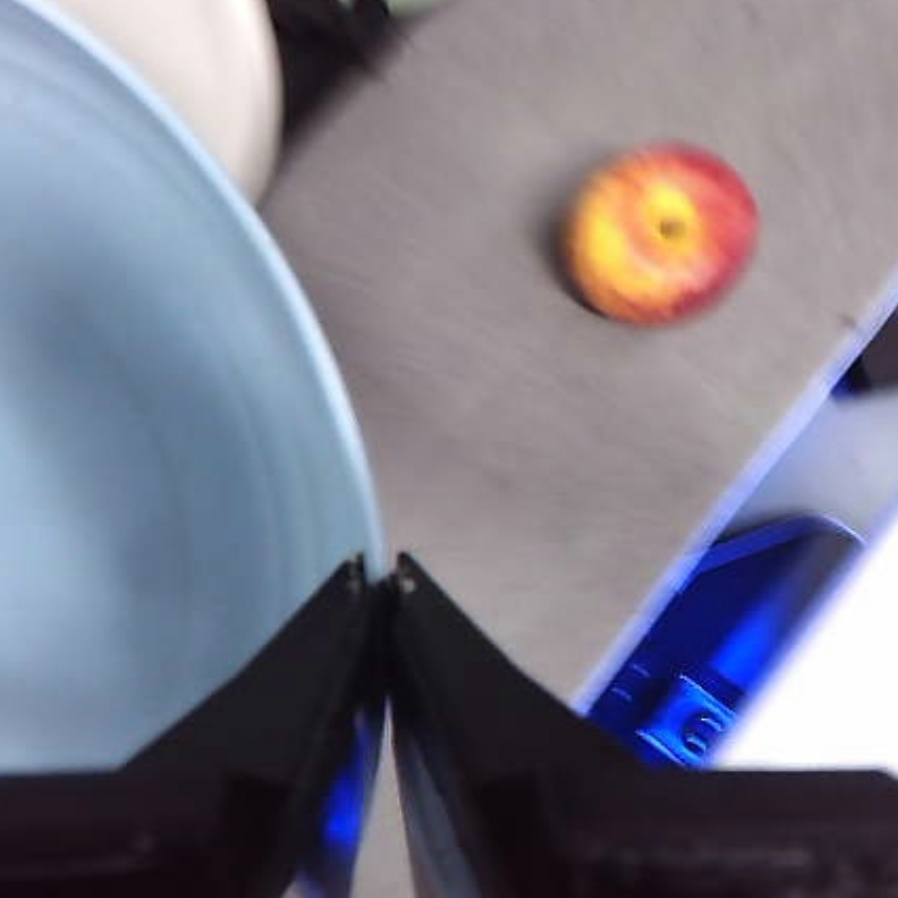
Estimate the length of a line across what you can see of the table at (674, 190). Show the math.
Real span ≈ 24.4 cm
Edges: (450, 11), (858, 337)
Apparent span = √((858 − 450)² + (337 − 11)²) = 522 px
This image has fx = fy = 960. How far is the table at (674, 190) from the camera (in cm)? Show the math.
Distance from the camera = focal length × real span ÷ apparent span = 960 × 24.4 ÷ 522 = 44.9 cm
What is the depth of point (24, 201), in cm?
16.7
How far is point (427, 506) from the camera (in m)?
0.405
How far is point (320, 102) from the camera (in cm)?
46.8
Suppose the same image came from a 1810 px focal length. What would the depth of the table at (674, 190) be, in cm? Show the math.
Distance from the camera = focal length × real span ÷ apparent span = 1810 × 24.4 ÷ 522 = 84.6 cm
